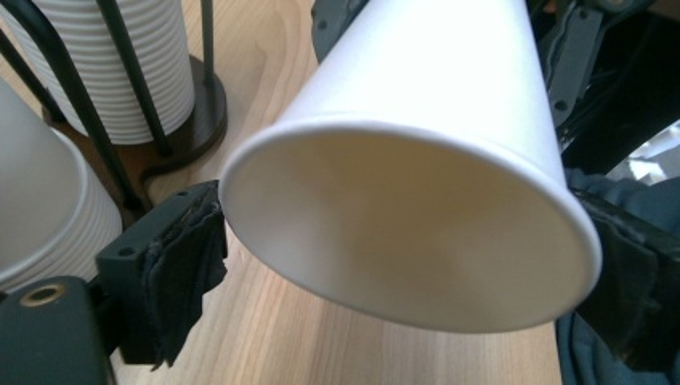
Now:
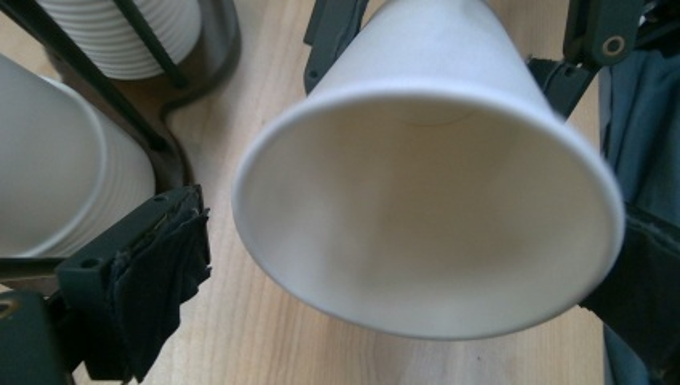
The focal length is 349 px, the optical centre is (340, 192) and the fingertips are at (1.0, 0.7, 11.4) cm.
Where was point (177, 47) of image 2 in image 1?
[170, 120]
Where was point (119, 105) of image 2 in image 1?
[111, 162]
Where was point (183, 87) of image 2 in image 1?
[167, 156]
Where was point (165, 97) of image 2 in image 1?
[149, 162]
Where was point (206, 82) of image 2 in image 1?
[189, 154]
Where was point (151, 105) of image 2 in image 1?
[134, 168]
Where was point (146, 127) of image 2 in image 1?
[128, 185]
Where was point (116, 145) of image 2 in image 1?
[95, 194]
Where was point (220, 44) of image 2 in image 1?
[207, 125]
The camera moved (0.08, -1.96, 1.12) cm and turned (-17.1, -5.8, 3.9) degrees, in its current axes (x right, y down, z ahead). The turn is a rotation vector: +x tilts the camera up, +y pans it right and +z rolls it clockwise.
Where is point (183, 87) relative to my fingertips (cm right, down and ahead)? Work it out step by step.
Same point in image 1: (167, 156)
Lens distortion: small
With the camera's turn undone = (167, 156) rotated by (17.1, 5.8, -3.9) degrees = (193, 60)
Disparity in y = 60 - 87 = -27 px
Pixels from centre = 60 - 192 = -132 px
Depth = (focal length * move down - pixels from centre * move ahead) / disparity = (349 * (-1.96) - (-132) * 1.12) / (-27) = (-684.04 - (-147.84)) / (-27) = -536.2 / (-27) = 19.9 cm
Right of the camera = (x - centre x) * depth / focal length = (183 - 340) * 19.9 / 349 = -9.0 cm
Down from the camera = (y - centre y) * depth / focal length = (87 - 192) * 19.9 / 349 = -6.0 cm
Offset = (right, down, depth) - fingertips = (-9.0, -6.0, 19.9) - (1.0, 0.7, 11.4) = (-10.0, -6.7, 8.5) cm
Would the fingertips close on that exact spot? no
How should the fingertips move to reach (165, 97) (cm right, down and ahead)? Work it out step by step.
Same point in image 1: (149, 162)
Lens distortion: small
With the camera's turn undone = (149, 162) rotated by (17.1, 5.8, -3.9) degrees = (177, 68)
Disparity in y = 68 - 97 = -29 px
Pixels from centre = 68 - 192 = -124 px
Depth = (focal length * move down - pixels from centre * move ahead) / disparity = (349 * (-1.96) - (-124) * 1.12) / (-29) = (-684.04 - (-138.88)) / (-29) = -545.16 / (-29) = 18.8 cm
Right of the camera = (x - centre x) * depth / focal length = (165 - 340) * 18.8 / 349 = -9.4 cm
Down from the camera = (y - centre y) * depth / focal length = (97 - 192) * 18.8 / 349 = -5.1 cm
Offset = (right, down, depth) - fingertips = (-9.4, -5.1, 18.8) - (1.0, 0.7, 11.4) = (-10.4, -5.8, 7.4) cm
Would the fingertips close on that exact spot? no
